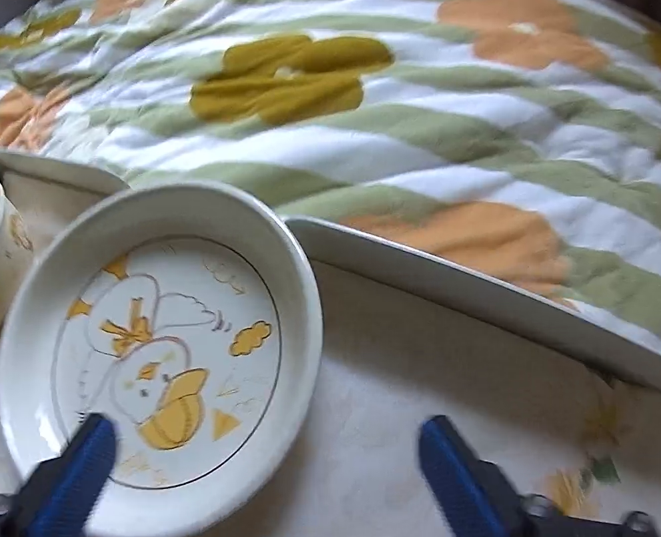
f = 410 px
Q1. I'd like to know how much farther pixel (57, 69) is than pixel (596, 354) from where the camera is. Give it in centimetres.
A1. The distance from the camera to pixel (57, 69) minus the distance to pixel (596, 354) comes out to 54.2 cm.

Q2. camera to pixel (152, 346) distance pls
Give it in centimetres.
A2. Pixel (152, 346) lies at roughly 18.3 cm from the camera.

Q3. Between pixel (101, 108) and pixel (325, 148), what's closest to the camera?
A3. Of pixel (101, 108) and pixel (325, 148), the shallower in depth is pixel (325, 148).

Q4. Work out how far pixel (596, 354) is from pixel (57, 69). Give it in centimetres.
A4. Pixel (596, 354) and pixel (57, 69) sit about 101.3 cm from each other.

